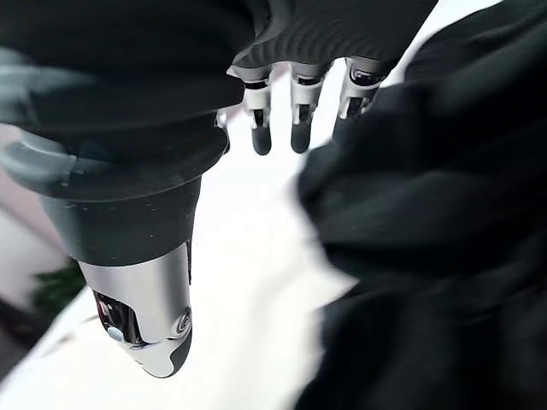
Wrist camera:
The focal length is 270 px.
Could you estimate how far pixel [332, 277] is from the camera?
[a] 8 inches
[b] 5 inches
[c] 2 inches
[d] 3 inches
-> [a] 8 inches
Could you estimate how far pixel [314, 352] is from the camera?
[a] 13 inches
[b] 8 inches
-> [b] 8 inches
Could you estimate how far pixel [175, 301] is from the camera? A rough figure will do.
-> 3 inches.
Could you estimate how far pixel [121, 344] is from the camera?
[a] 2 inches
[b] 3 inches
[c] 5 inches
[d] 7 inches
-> [b] 3 inches
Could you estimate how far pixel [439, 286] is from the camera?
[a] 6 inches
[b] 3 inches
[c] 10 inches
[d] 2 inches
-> [a] 6 inches
